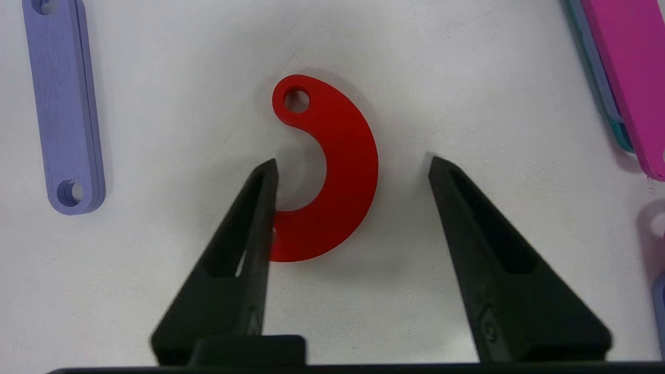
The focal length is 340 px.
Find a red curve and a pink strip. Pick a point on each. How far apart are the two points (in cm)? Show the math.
Red curve: at (337, 172), depth ≈ 12.0 cm
Pink strip: at (630, 78), depth ≈ 11.1 cm
Gap across the image ≈ 10.2 cm
Depth gap = 12.0 - 11.1 = 0.9 cm
Total distance = sqrt(gap across the image^2 + depth gap^2) = sqrt(10.2^2 + 0.9^2) = 10.2 cm
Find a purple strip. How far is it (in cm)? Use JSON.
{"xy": [65, 109], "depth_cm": 12.4}
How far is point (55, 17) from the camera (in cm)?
12.4
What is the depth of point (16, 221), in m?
0.133
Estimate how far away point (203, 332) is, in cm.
6.3
